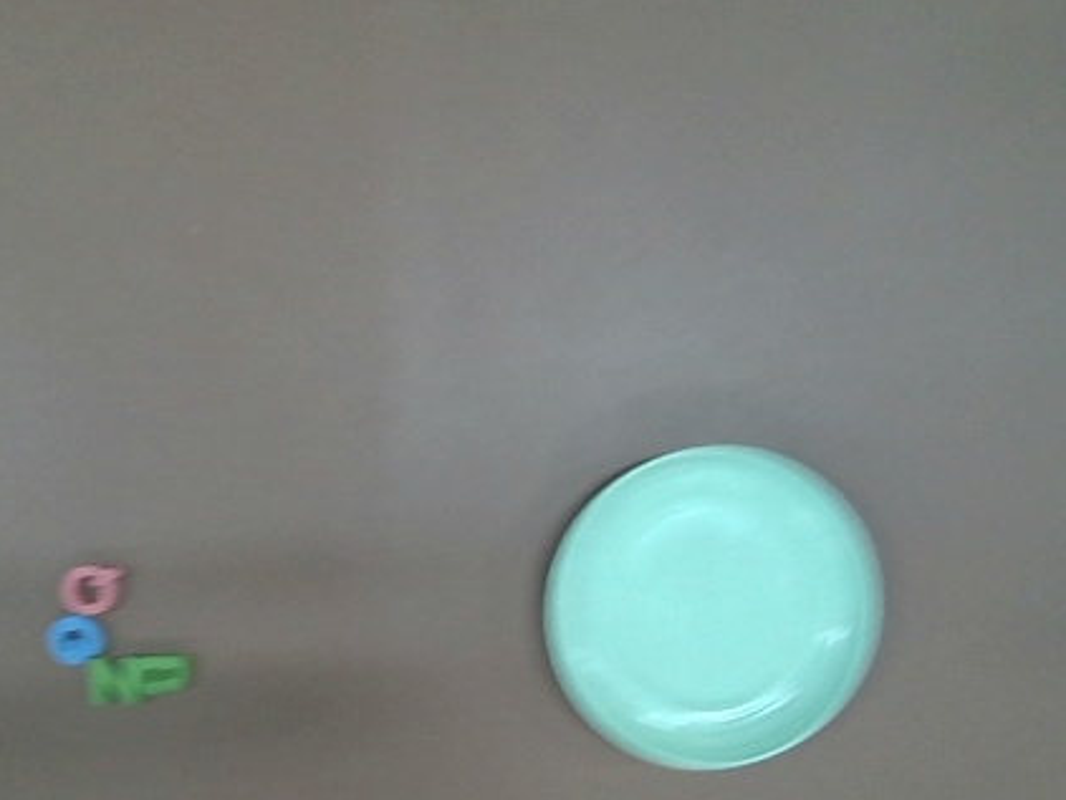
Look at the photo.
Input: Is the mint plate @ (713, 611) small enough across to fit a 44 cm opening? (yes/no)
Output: yes
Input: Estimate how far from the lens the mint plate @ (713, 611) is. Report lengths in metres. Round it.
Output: 0.61 m
